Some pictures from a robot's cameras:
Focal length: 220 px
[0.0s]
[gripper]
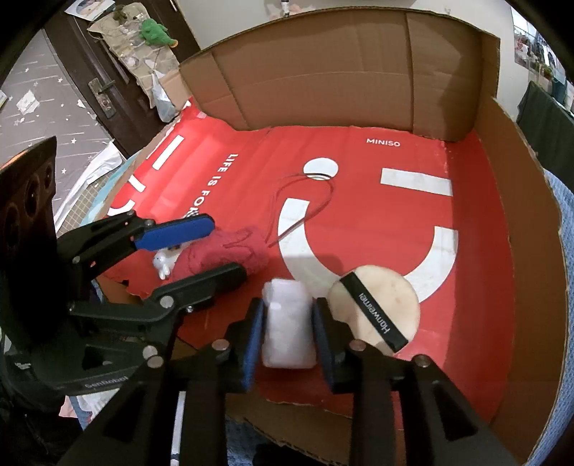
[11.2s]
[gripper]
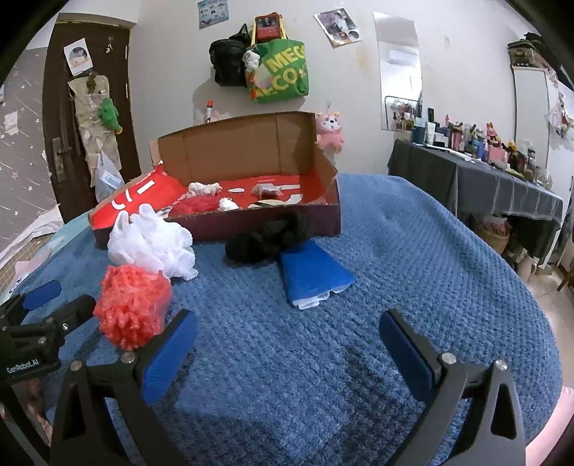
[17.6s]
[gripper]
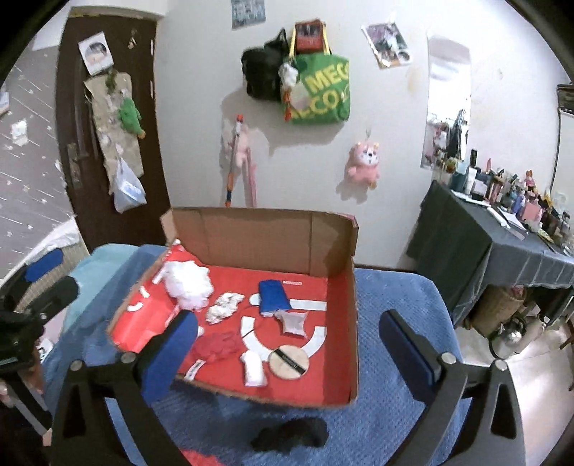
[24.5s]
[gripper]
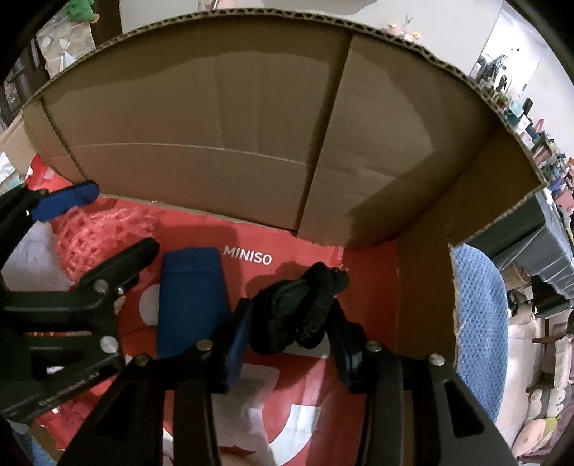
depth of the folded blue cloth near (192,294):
5.0 inches
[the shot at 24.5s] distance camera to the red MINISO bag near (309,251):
6.3 inches
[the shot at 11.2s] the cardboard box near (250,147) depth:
16.6 inches
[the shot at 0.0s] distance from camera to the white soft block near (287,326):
4.2 inches
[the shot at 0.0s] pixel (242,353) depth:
3.0 inches
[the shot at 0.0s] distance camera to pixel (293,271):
5.8 inches
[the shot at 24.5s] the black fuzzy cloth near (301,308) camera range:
4.3 inches
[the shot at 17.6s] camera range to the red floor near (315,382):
10.0 inches
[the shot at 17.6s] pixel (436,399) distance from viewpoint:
1.7 inches
